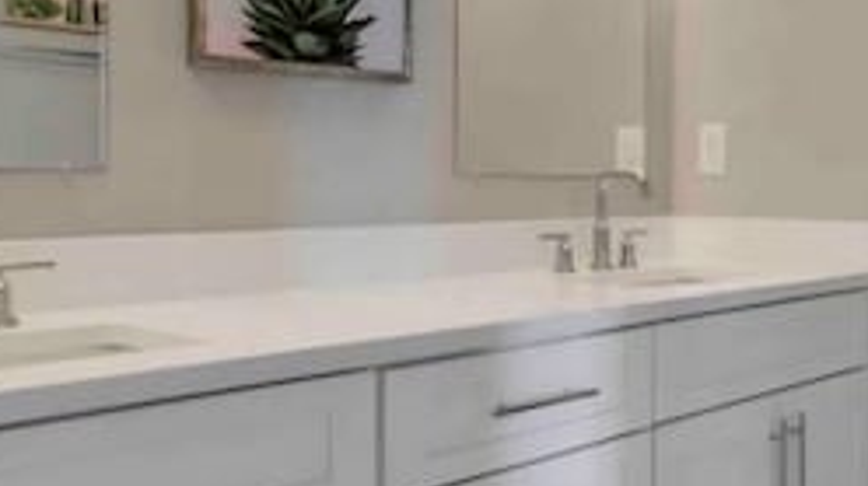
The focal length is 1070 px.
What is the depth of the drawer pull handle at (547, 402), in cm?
138.8
